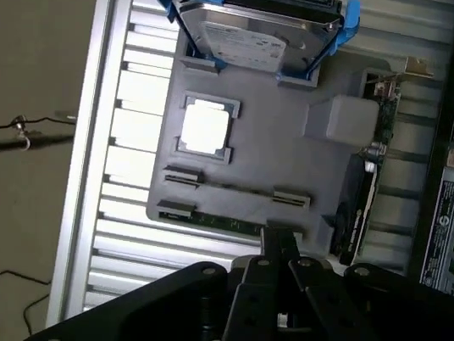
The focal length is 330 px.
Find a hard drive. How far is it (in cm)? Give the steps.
Location: (246, 25)
Endpoints: (162, 4), (339, 46)
Apparent size = √((339 - 162)² + (46 - 4)²) = 182 px
Actual size ≈ 11.1 cm
Depth = focal length · actual size / apparent size = 330 · 11.1 / 182 = 20.1 cm
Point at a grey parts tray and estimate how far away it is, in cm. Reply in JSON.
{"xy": [260, 175], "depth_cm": 34.1}
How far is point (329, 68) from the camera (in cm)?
33.8
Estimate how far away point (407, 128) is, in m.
0.349
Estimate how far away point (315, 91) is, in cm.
33.8
